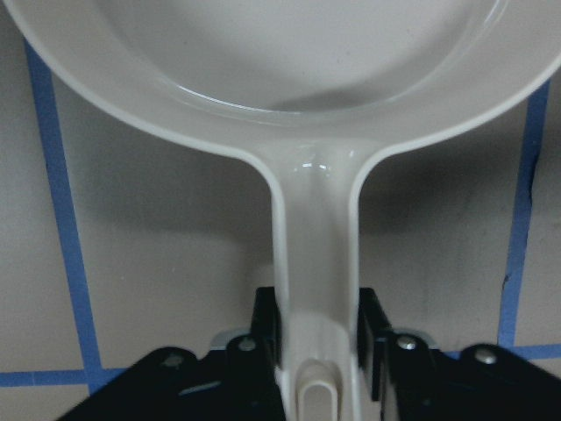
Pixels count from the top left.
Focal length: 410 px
From the lens, the point at [518, 204] is about 0.217 metres away.
From the lens, the point at [134, 154] is about 0.202 metres away.
From the lens, the point at [207, 273] is about 0.220 metres away.
From the lens, the point at [313, 195] is about 0.155 metres away.
From the lens, the point at [334, 266] is about 0.155 metres away.
From the lens, the point at [277, 308] is about 0.152 metres away.
The point at [341, 174] appears at a camera distance of 0.153 metres.
